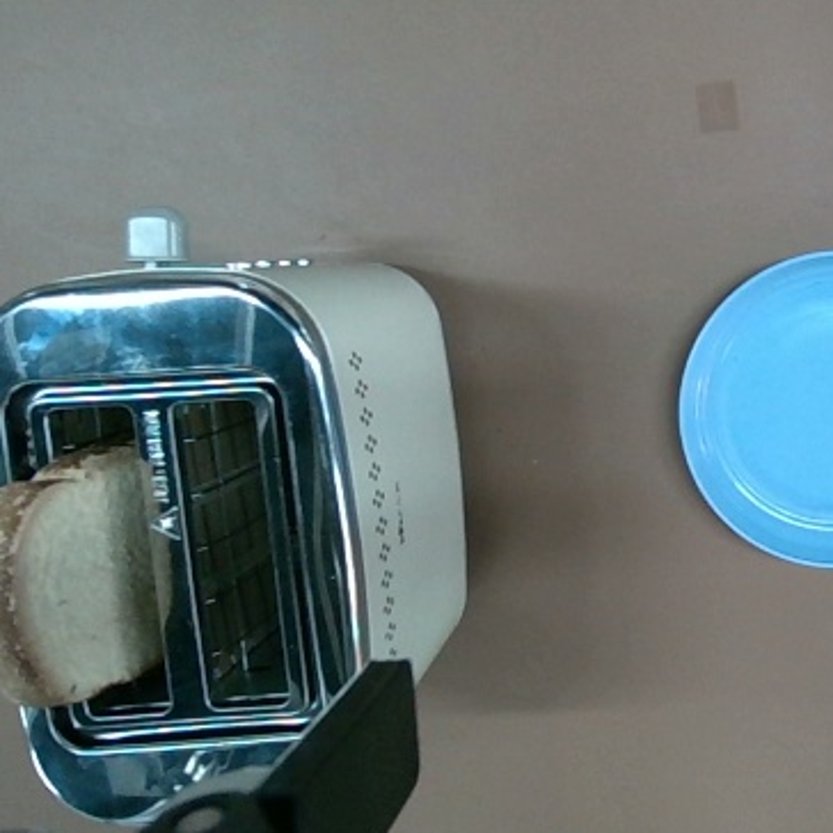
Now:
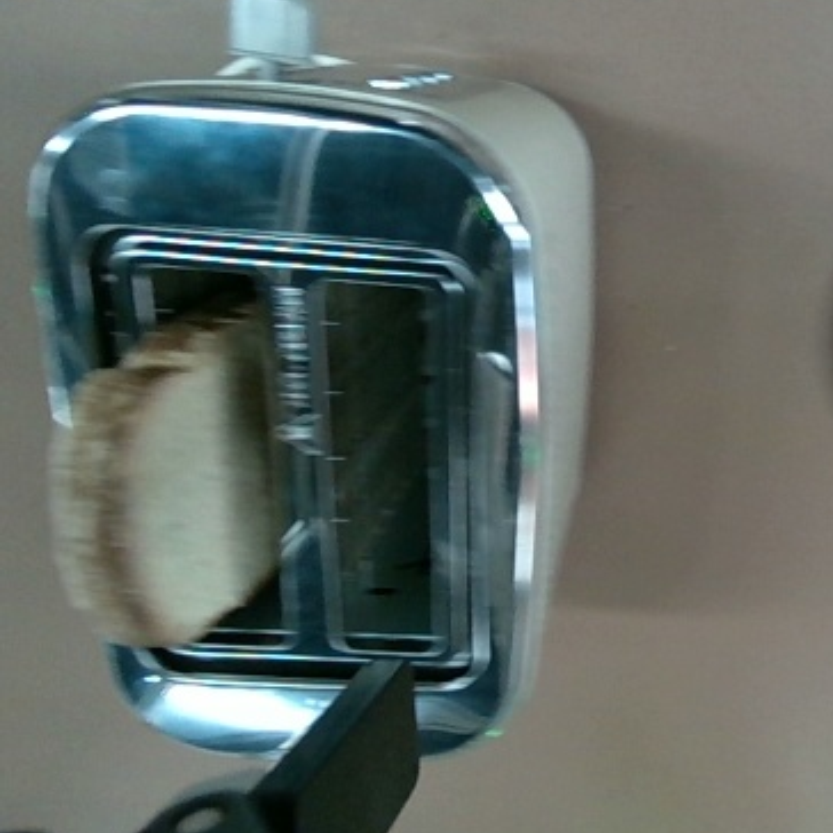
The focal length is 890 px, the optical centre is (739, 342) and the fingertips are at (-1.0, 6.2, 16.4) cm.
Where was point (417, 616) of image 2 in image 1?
[277, 679]
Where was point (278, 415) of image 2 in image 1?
[150, 514]
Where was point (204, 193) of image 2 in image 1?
[86, 350]
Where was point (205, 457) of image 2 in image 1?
[93, 551]
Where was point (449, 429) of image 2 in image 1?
[280, 507]
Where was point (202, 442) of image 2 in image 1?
[90, 538]
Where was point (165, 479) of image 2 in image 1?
[55, 562]
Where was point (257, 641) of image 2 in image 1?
[146, 711]
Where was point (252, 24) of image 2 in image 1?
[142, 238]
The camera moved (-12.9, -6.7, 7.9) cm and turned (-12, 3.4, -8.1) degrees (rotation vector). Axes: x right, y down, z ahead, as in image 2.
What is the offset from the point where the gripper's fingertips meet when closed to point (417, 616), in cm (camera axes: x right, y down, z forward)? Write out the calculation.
Same point in image 1: (277, 679)
Lens distortion: small
With the camera's turn undone = (277, 679) rotated by (12, -3.4, 8.1) degrees = (202, 417)
Disparity in x = 202 - 417 = -215 px
Pixels from centre = 202 - 739 = -537 px
Depth = (focal length × move right - pixels from centre × move ahead) / disparity = (890 × (-12.9) - (-537) × 7.9) / (-215) = (-11481 - (-4242.3)) / (-215) = -7238.7 / (-215) = 33.7 cm
Right of the camera = (x - centre x) × depth / focal length = (417 - 739) × 33.7 / 890 = -12.2 cm
Down from the camera = (y - centre y) × depth / focal length = (616 - 342) × 33.7 / 890 = 10.4 cm
From the fingertips = (right, down, depth) - fingertips = (-12.2, 10.4, 33.7) - (-1.0, 6.2, 16.4) = (-11.2, 4.2, 17.3) cm
Would closing now pinch that exact spot? no
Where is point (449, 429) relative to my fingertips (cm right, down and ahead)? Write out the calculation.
Same point in image 1: (280, 507)
Lens distortion: small
With the camera's turn undone = (280, 507) rotated by (12, -3.4, 8.1) degrees = (210, 250)
Disparity in x = 210 - 449 = -239 px
Pixels from centre = 210 - 739 = -529 px
Depth = (focal length × move right - pixels from centre × move ahead) / disparity = (890 × (-12.9) - (-529) × 7.9) / (-239) = (-11481 - (-4179.1)) / (-239) = -7301.9 / (-239) = 30.6 cm
Right of the camera = (x - centre x) × depth / focal length = (449 - 739) × 30.6 / 890 = -10.0 cm
Down from the camera = (y - centre y) × depth / focal length = (429 - 342) × 30.6 / 890 = 3.0 cm
From the fingertips = (right, down, depth) - fingertips = (-10.0, 3.0, 30.6) - (-1.0, 6.2, 16.4) = (-9.0, -3.2, 14.2) cm
Would closing now pinch that exact spot? no
